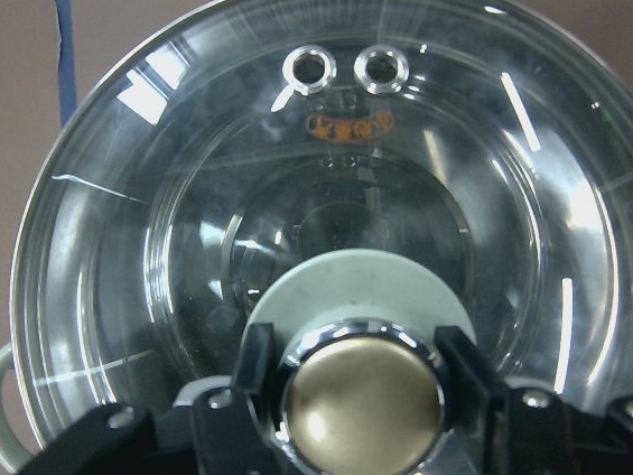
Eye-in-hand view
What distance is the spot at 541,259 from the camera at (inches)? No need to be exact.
Approximately 8 in

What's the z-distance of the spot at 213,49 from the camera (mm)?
Approximately 185 mm

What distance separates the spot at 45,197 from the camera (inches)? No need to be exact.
Approximately 7 in

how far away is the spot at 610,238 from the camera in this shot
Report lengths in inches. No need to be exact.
Approximately 8 in

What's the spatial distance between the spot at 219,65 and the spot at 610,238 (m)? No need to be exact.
Approximately 0.16 m

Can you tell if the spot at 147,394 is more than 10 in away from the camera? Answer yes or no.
No

